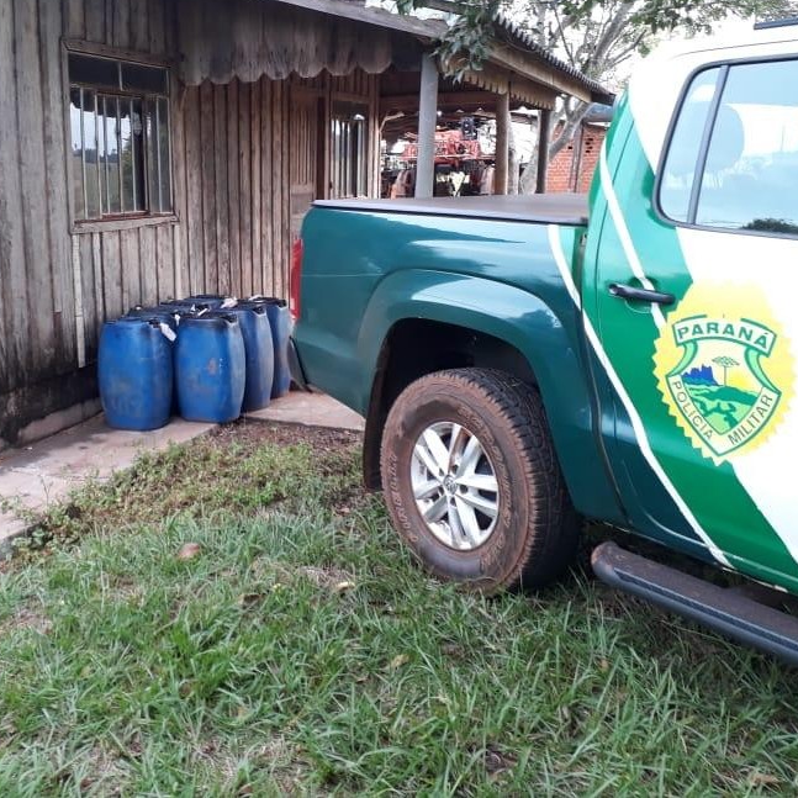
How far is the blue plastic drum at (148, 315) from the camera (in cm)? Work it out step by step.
Edge pixels: (129, 310), (179, 325)
True size ≈ 35.1 cm
Size in the image = √((179 - 129)² + (325 - 310)²) = 52 px
Focal length ≈ 970 px
Distance = focal length · true size / size in the image = 970 · 35.1 / 52 = 654.8 cm
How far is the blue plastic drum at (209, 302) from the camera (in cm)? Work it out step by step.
Edge pixels: (181, 302), (237, 303)
True size ≈ 40.5 cm
Size in the image = √((237 - 181)² + (303 - 302)²) = 56 px
Distance = focal length · true size / size in the image = 970 · 40.5 / 56 = 701.5 cm
